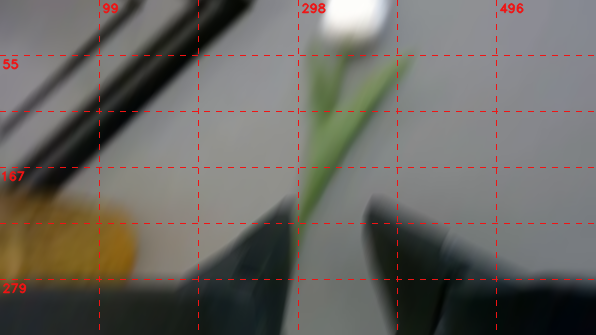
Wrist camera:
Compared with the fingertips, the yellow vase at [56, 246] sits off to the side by twelve centimetres left.
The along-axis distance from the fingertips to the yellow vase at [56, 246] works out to two centimetres.
